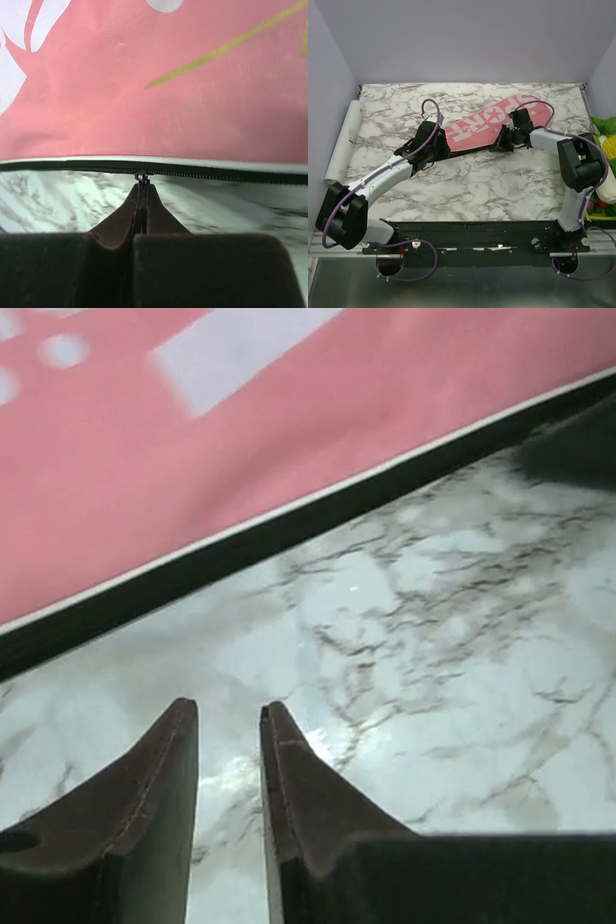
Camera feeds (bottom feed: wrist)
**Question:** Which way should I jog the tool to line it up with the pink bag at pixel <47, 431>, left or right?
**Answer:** Left.

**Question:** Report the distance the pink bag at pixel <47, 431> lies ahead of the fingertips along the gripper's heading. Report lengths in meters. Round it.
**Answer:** Roughly 0.10 m.

